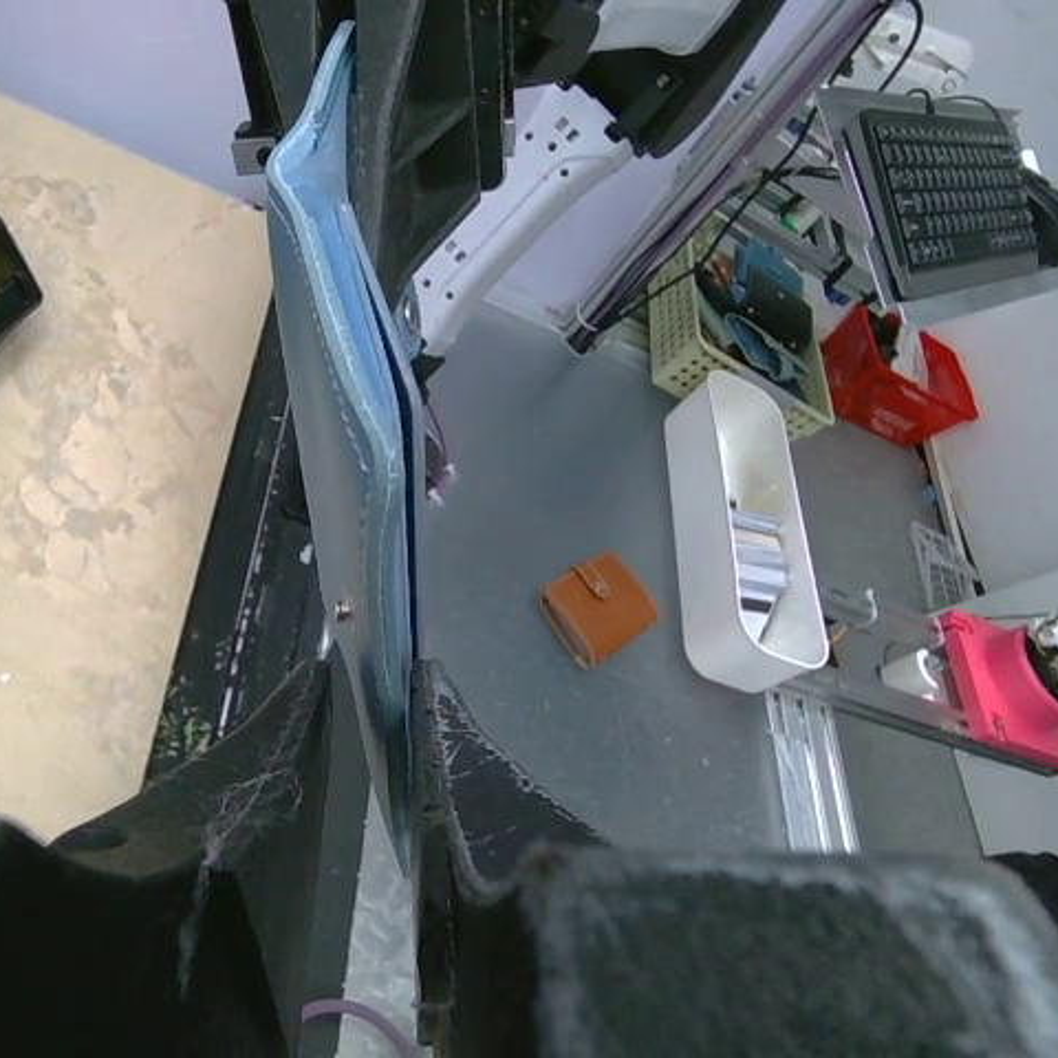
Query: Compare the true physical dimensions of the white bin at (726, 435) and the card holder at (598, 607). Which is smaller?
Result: the card holder
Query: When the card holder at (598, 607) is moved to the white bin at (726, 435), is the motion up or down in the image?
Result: up
